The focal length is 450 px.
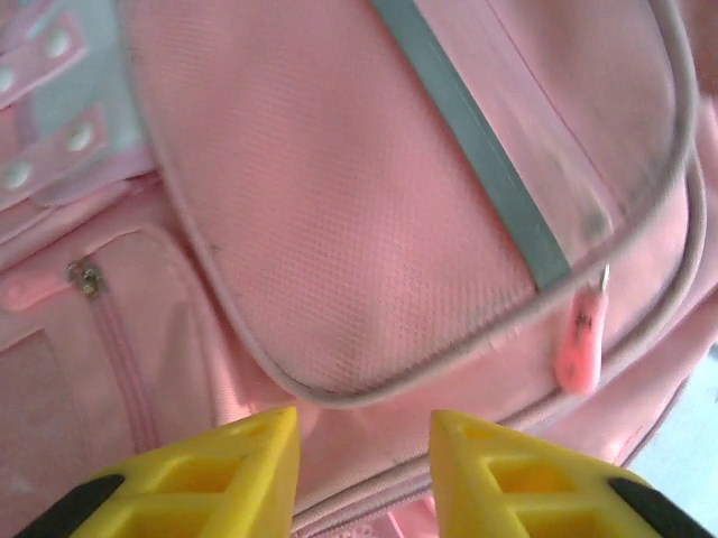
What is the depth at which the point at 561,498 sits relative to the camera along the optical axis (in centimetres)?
6.0

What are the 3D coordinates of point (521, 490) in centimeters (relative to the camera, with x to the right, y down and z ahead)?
(2.8, 3.7, 7.4)

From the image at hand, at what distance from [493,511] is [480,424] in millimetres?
27

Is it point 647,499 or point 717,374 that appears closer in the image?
point 647,499

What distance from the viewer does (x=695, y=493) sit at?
0.19 meters

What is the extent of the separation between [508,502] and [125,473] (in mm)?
55

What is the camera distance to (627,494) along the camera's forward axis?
0.198 ft

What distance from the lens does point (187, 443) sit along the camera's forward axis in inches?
2.95

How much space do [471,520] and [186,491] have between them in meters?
0.04

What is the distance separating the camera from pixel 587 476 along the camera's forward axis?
6.5 centimetres

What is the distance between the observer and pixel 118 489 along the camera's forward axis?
6.1cm

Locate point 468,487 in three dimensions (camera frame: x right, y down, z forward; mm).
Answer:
(17, 32, 66)

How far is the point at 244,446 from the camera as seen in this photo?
0.07m

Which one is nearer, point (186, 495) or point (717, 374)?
point (186, 495)

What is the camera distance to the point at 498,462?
2.79 inches
